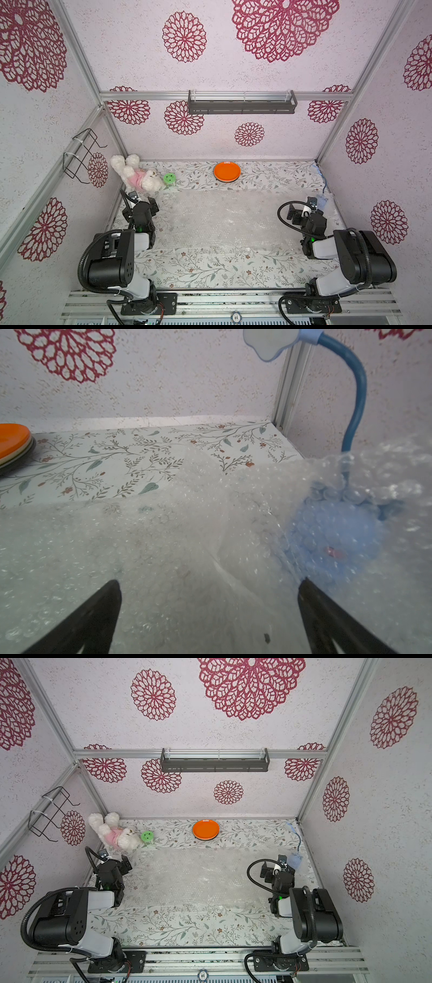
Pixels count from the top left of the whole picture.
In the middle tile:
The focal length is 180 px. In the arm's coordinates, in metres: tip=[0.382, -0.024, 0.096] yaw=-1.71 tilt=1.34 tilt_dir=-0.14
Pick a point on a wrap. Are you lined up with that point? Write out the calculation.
Wrap: at (149, 554)
Spot straight below the gripper: (210, 638)
Offset right in the picture ≈ -0.068 m
Offset up in the picture ≈ 0.068 m
Picture right, in the arm's axes = (cos(yaw), sin(yaw)) = (cos(-1.71), sin(-1.71)) = (-0.139, -0.990)
Picture up, in the arm's axes = (-sin(yaw), cos(yaw)) = (0.990, -0.139)
Move = offset right × picture right + offset up × picture up = -0.068 × (-0.139, -0.990) + 0.068 × (0.990, -0.139) = (0.077, 0.058) m
Goal = tip + move = (0.382, -0.024) + (0.077, 0.058) = (0.459, 0.034) m
Distance to move = √(0.077² + 0.058²) = 0.096 m
Lined up (within 0.02 m)? 0.096 ≥ 0.02, so no
